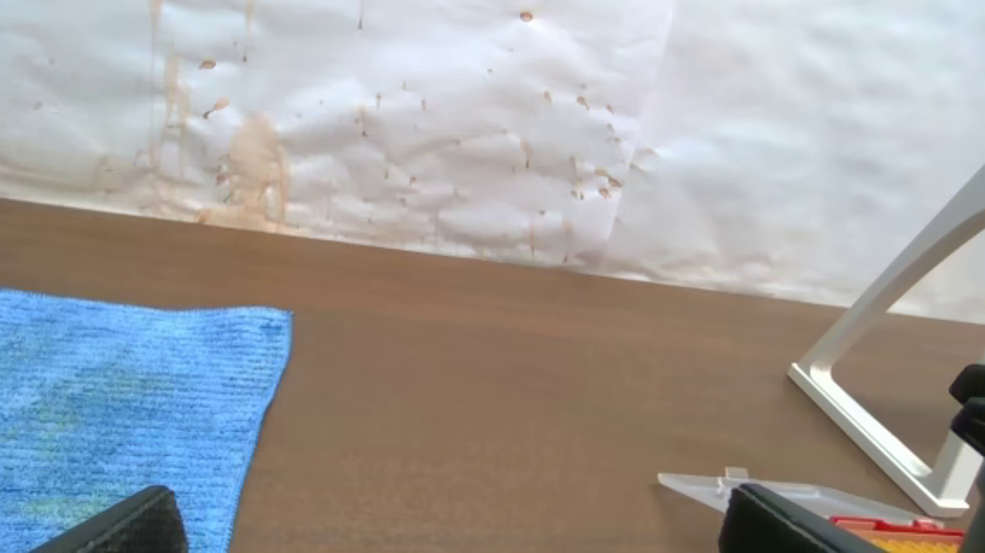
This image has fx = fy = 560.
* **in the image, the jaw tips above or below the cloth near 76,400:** below
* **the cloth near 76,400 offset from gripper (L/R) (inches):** left: 9.1
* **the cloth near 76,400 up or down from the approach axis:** down
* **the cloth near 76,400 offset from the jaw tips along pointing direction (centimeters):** 19.2
